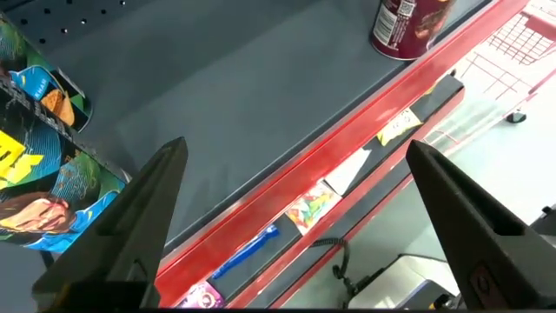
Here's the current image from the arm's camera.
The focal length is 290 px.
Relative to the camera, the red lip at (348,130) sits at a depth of 268 mm.
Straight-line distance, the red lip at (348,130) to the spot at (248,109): 97 mm.
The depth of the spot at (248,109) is 271 mm.
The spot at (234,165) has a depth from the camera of 242 mm.
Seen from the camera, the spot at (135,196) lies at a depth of 88 mm.
